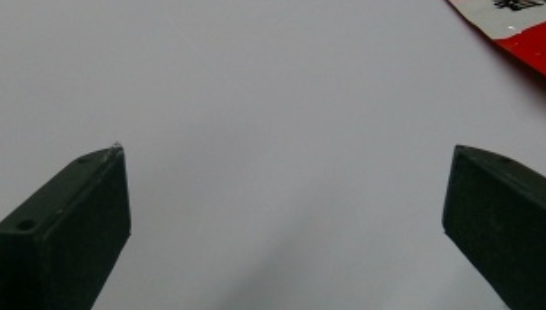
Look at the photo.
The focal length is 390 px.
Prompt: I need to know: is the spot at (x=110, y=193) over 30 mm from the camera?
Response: Yep.

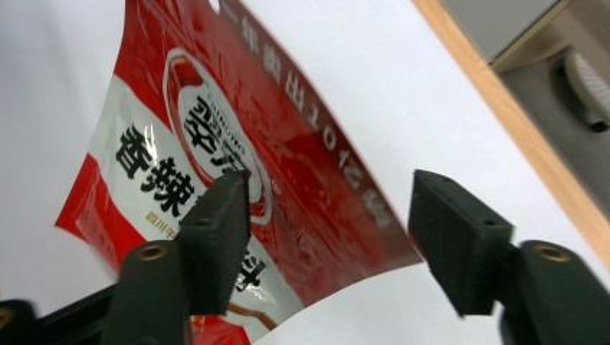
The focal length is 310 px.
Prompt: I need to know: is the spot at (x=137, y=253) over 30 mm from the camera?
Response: Yep.

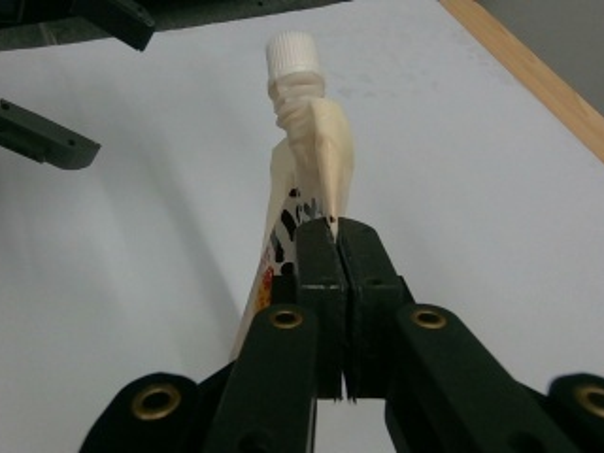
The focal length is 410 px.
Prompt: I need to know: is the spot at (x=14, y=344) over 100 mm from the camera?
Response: Yep.

